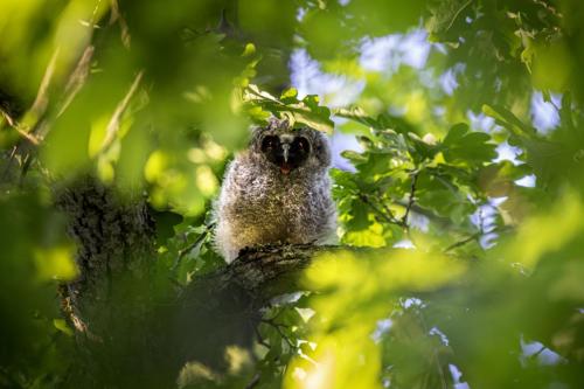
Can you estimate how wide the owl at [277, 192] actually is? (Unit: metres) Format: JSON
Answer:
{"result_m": 0.206}
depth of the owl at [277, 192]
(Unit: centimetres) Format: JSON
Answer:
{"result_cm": 150.1}
